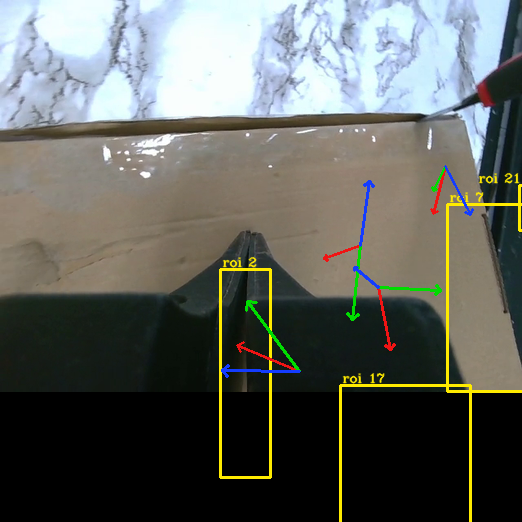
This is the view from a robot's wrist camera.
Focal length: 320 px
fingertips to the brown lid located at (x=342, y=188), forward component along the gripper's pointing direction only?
32 millimeters
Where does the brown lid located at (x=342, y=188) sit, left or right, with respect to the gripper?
right
